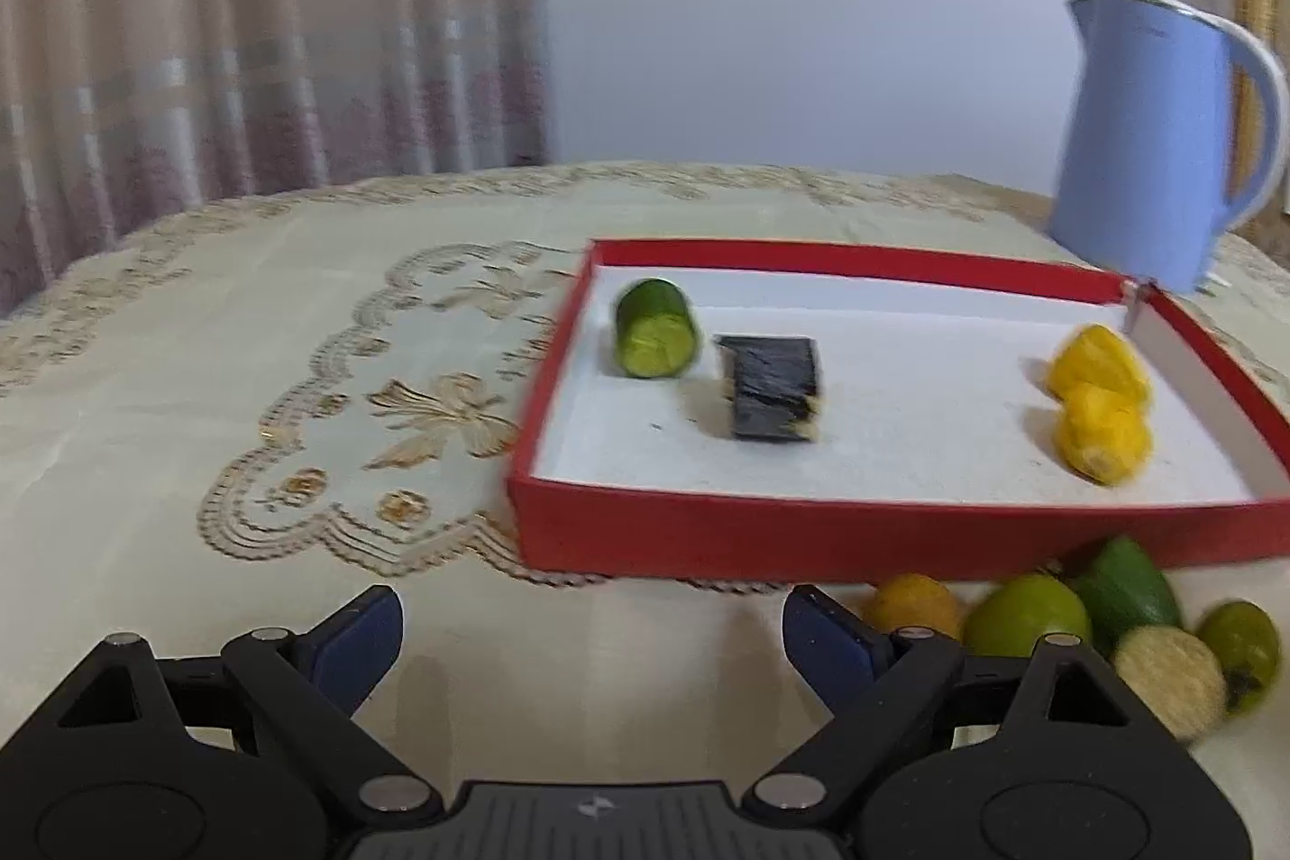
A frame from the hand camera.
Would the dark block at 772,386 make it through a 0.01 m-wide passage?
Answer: No.
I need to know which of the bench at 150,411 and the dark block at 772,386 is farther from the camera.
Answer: The bench is further away.
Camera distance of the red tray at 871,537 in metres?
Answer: About 0.163 m.
